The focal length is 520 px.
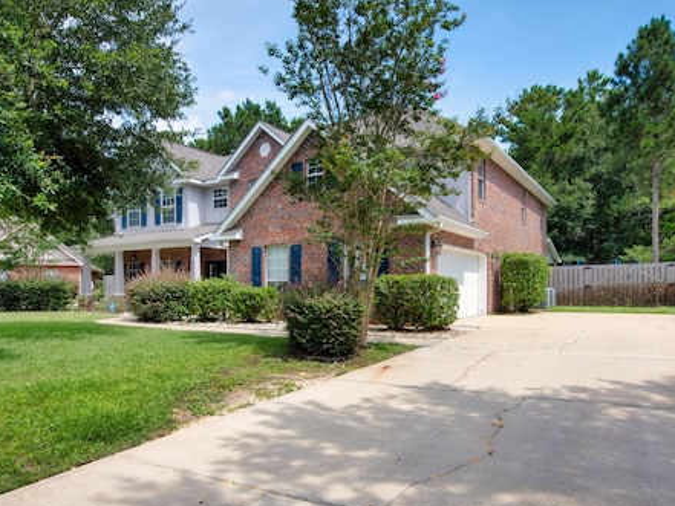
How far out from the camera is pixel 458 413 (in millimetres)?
4867

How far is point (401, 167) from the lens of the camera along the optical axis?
848cm

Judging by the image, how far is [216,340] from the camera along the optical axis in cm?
1023

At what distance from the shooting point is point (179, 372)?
6.75 meters

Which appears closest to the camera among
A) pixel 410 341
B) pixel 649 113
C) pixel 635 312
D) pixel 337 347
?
pixel 337 347

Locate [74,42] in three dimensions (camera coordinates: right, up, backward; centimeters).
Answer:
(-467, 374, -959)

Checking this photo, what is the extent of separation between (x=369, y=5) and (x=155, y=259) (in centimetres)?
1604

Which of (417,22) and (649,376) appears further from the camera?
(417,22)

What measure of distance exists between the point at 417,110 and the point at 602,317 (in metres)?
11.1

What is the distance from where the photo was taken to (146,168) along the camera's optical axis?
11.8 metres

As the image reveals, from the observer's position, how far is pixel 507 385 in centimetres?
600

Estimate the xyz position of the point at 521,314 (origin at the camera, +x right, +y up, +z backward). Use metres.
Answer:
(6.60, -2.21, -18.26)

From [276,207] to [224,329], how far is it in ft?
17.1

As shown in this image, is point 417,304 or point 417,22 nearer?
point 417,22

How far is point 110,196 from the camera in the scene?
37.5 ft

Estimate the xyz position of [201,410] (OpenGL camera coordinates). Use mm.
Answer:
(-1377, -1604, -5230)

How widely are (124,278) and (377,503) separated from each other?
2250cm

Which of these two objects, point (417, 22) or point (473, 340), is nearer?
point (417, 22)

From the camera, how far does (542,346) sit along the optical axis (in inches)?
367

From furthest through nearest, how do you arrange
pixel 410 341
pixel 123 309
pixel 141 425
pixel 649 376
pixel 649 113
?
pixel 649 113
pixel 123 309
pixel 410 341
pixel 649 376
pixel 141 425

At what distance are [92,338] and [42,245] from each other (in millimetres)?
4770

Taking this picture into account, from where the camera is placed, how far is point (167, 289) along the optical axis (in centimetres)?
1561

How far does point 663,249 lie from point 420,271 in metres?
22.4
